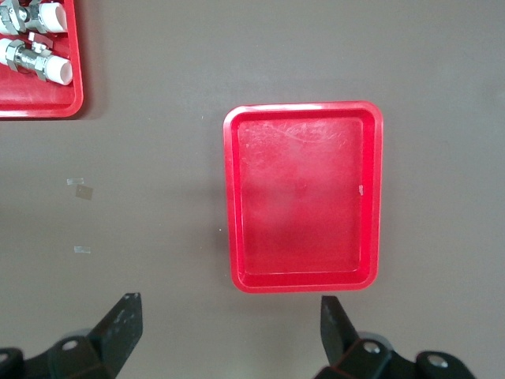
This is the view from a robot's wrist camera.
Operator: Is the tray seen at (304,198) left or right of the robot hand? Return JSON.
Robot: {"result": "right"}
Operator: Determine the axial distance between the fingertips and the tray. Give it in inches. Return JSON.
Robot: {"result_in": 15.4}
